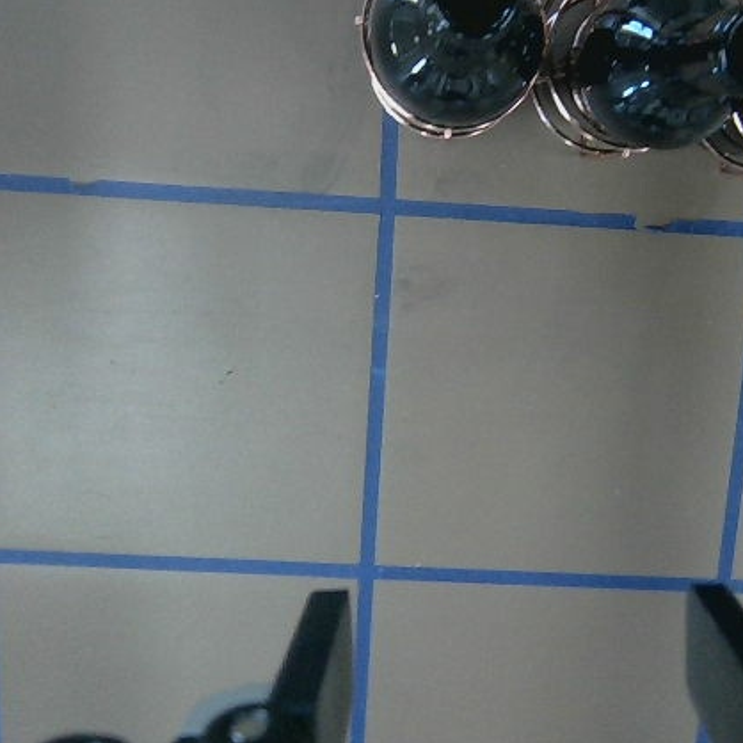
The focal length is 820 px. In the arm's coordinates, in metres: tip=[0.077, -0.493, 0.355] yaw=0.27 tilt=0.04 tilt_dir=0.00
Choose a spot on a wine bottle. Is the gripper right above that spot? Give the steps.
Wine bottle: pixel (454, 31)
Going straight down, the gripper lands at: (455, 357)
Gap right in the picture ≈ -0.006 m
Gap up in the picture ≈ 0.136 m
Picture right, in the arm's axes = (cos(yaw), sin(yaw)) = (cos(0.27), sin(0.27)) = (0.964, 0.267)
Picture up, in the arm's axes = (-sin(yaw), cos(yaw)) = (-0.267, 0.964)
Move = gap right × picture right + gap up × picture up = -0.006 × (0.964, 0.267) + 0.136 × (-0.267, 0.964) = (-0.042, 0.130) m
Target = tip + move = (0.077, -0.493) + (-0.042, 0.130) = (0.035, -0.363) m
Length of the move = √((-0.042)² + 0.130²) = 0.137 m
Lined up (within 0.02 m)? 0.137 ≥ 0.02, so no
